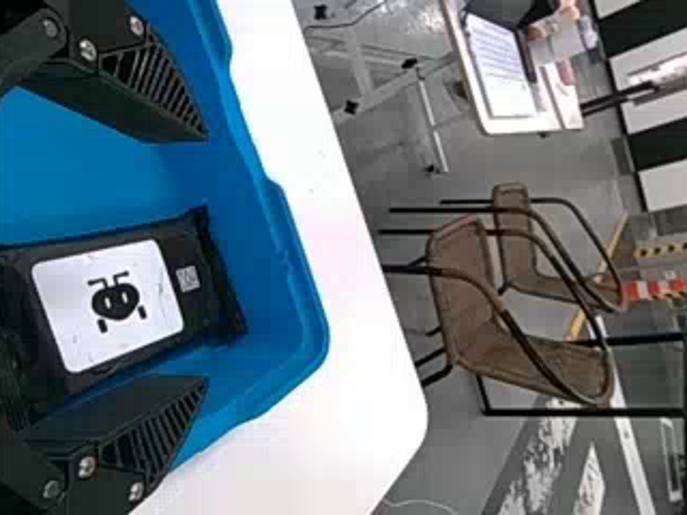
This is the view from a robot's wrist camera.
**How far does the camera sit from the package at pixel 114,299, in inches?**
10.2 in.

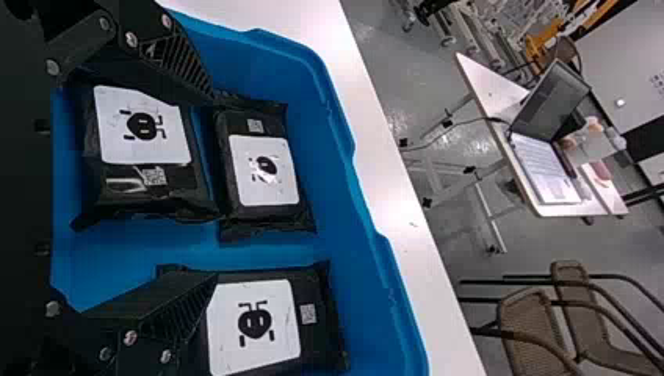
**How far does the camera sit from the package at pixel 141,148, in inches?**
9.4 in.

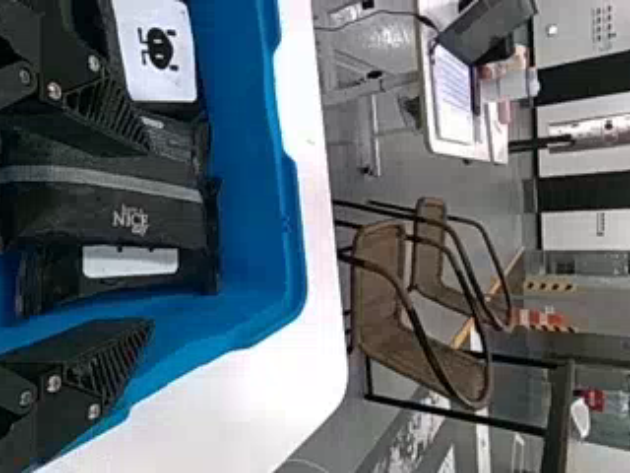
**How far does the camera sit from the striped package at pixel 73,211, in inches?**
8.7 in.

